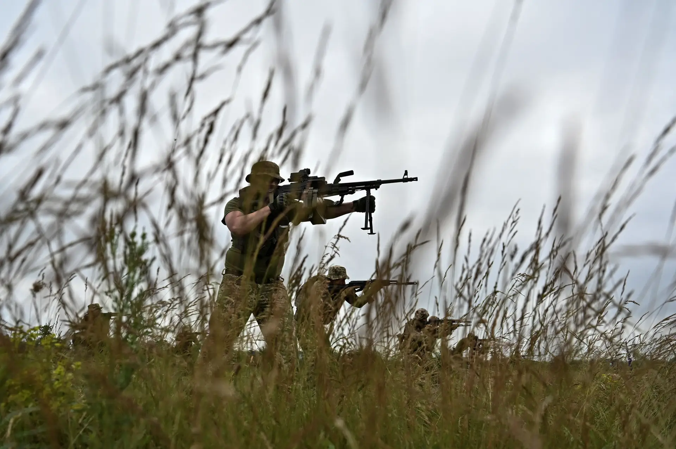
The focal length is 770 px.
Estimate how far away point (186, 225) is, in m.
4.743
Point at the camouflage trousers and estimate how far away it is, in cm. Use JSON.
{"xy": [240, 312], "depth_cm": 460.0}
